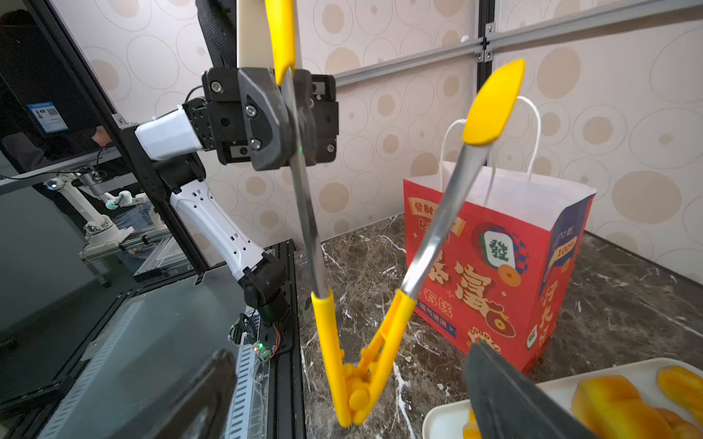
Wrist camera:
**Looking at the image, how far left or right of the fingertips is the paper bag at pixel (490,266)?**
Right by 17.4 centimetres.

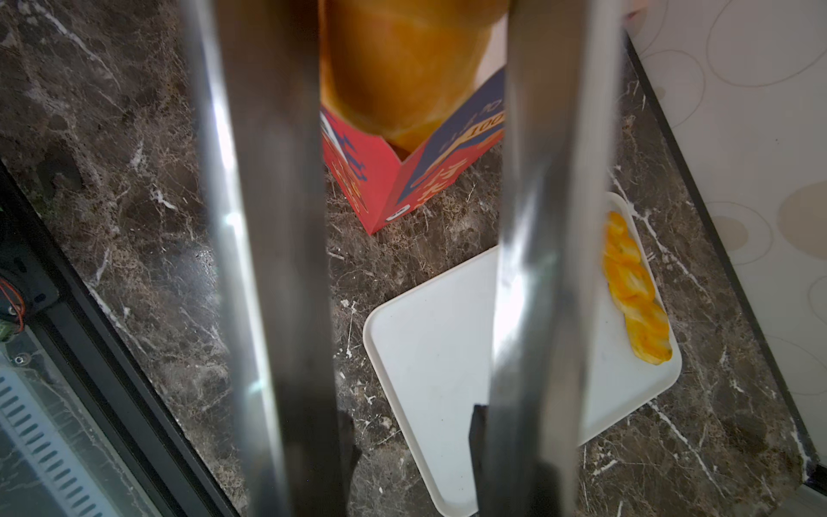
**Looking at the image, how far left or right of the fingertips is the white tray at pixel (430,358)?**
Right by 2.0 centimetres.

